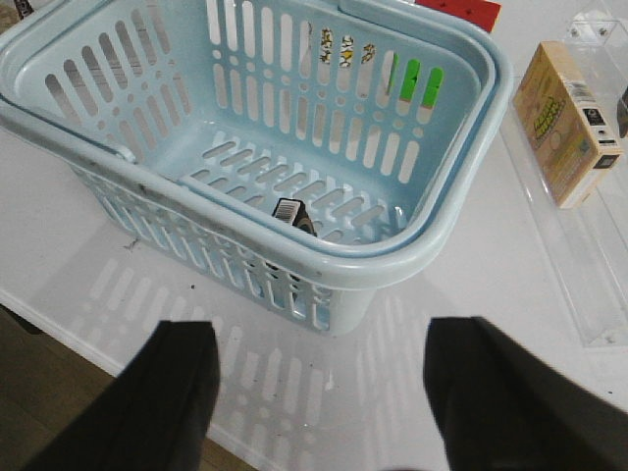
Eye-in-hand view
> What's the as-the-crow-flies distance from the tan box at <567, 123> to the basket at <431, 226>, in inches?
The distance is about 11.6 in.
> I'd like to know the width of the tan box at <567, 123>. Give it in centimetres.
About 8.2 cm across.
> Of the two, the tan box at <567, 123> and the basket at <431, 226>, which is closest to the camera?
The basket is closer to the camera.
